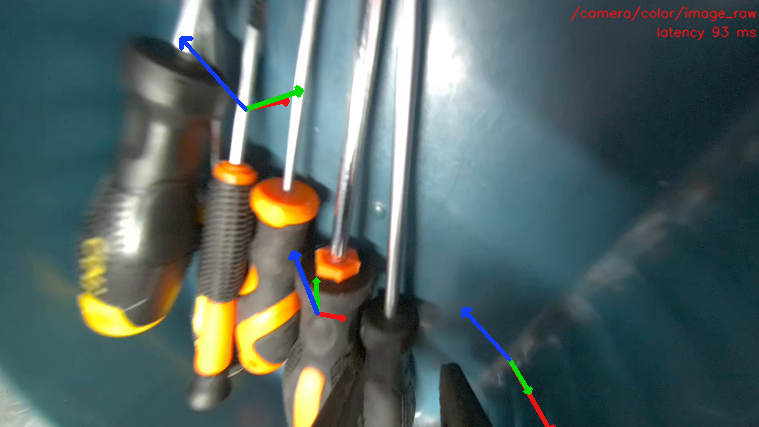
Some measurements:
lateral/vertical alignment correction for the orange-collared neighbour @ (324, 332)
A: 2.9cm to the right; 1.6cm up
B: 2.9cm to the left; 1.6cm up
B
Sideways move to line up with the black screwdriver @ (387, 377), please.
0.9cm to the left
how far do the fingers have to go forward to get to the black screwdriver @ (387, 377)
0.7cm
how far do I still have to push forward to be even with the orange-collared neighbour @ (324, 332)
0.8cm
